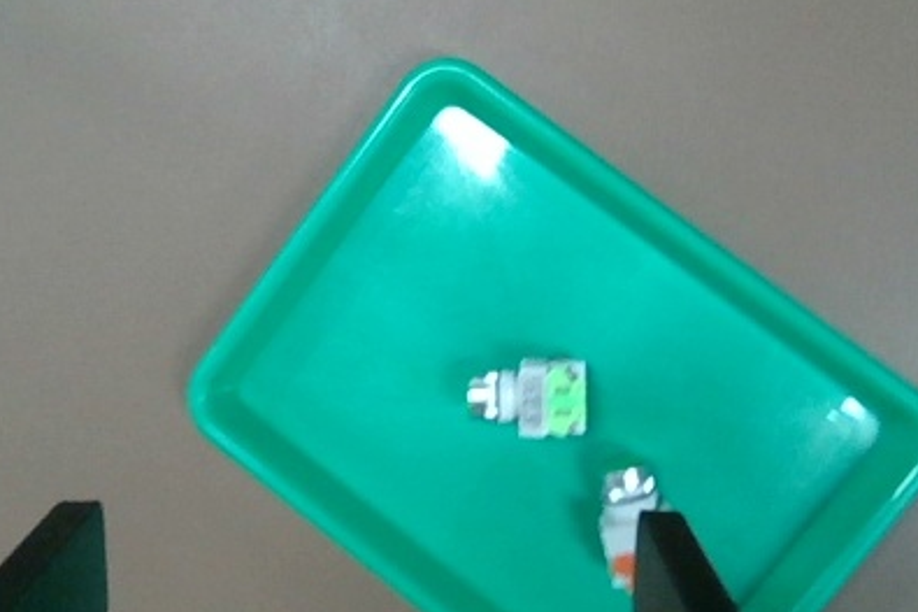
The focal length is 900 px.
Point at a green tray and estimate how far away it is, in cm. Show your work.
Position in the image: (475, 245)
Edges: (421, 607), (701, 232)
Size in pixels = sqrt((701 - 421)^2 + (607 - 232)^2) = 468 px
Actual size ≈ 24.9 cm
Depth = focal length * actual size / size in pixels = 900 * 24.9 / 468 = 47.9 cm
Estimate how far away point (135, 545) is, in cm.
53.1
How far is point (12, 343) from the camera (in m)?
0.54
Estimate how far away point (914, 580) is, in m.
0.47
